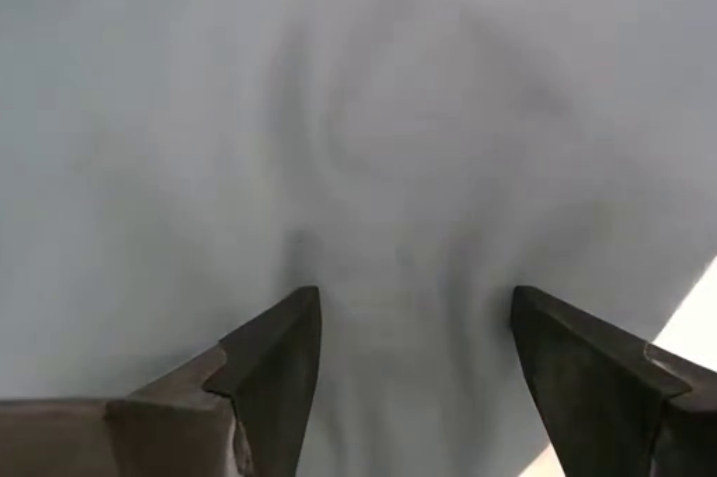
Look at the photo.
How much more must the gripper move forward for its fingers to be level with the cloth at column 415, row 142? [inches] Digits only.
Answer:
1.0
